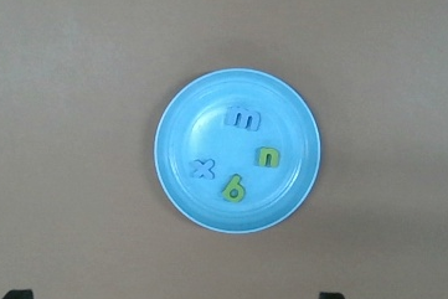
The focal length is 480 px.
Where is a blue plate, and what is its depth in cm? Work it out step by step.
Position in the image: (179, 187)
Edge pixels: (154, 151), (320, 151)
Size in the image = 320 - 154 = 166 px
Real size ~ 20.1 cm
Distance from the camera = focal length * real size / size in the image = 480 * 20.1 / 166 = 58.1 cm
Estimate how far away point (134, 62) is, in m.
0.598
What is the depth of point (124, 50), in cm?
59.8
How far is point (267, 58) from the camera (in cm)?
59.9
